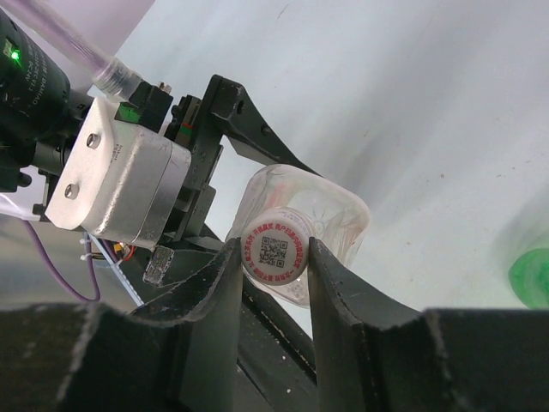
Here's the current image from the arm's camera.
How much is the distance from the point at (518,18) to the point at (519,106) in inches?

4.3

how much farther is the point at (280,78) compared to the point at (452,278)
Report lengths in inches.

4.8

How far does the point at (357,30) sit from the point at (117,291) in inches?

20.6

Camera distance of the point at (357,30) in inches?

18.0

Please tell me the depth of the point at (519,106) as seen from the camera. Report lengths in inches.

14.6

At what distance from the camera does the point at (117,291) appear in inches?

20.5

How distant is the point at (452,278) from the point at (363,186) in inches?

5.7

